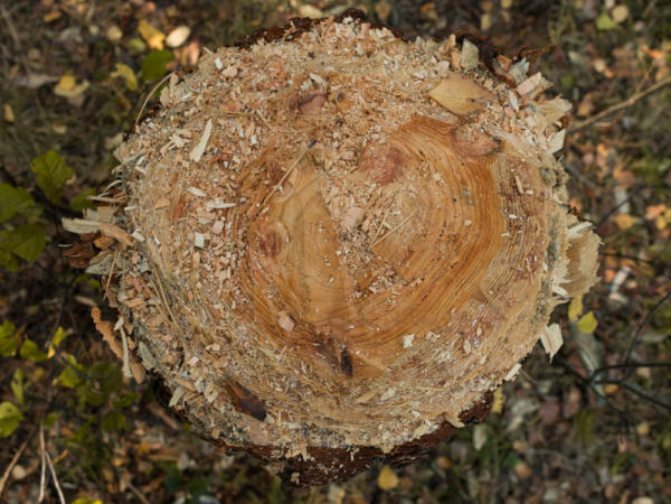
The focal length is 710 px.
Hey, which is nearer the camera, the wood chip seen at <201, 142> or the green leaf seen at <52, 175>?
the wood chip
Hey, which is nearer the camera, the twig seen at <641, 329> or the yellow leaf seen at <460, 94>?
the yellow leaf
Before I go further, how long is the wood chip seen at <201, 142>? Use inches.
approx. 1.2 in
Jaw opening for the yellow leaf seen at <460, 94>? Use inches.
approx. 1.0 in
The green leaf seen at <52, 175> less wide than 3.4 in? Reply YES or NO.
YES
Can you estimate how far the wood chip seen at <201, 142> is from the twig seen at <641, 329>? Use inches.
approx. 19.6 in
